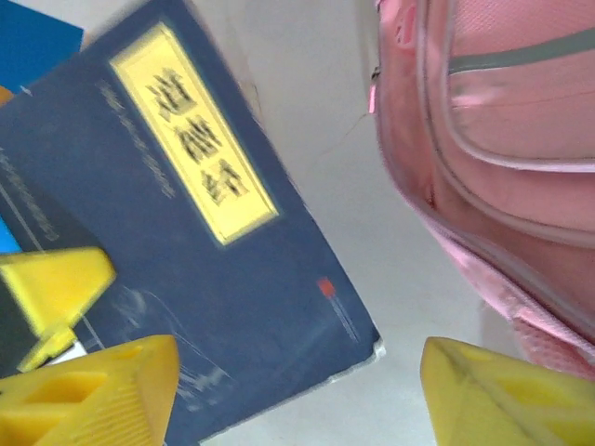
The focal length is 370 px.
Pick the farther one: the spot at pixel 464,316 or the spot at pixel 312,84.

The spot at pixel 312,84.

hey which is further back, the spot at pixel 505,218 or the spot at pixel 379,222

The spot at pixel 379,222.

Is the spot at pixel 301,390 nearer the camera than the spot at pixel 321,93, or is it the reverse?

The spot at pixel 301,390.

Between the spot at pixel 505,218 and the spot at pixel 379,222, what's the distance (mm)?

115 millimetres.

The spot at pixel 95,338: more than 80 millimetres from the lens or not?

Yep.

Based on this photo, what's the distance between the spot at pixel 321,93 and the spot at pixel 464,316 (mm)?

226 millimetres.

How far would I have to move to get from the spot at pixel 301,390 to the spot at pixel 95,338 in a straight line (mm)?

102 millimetres.

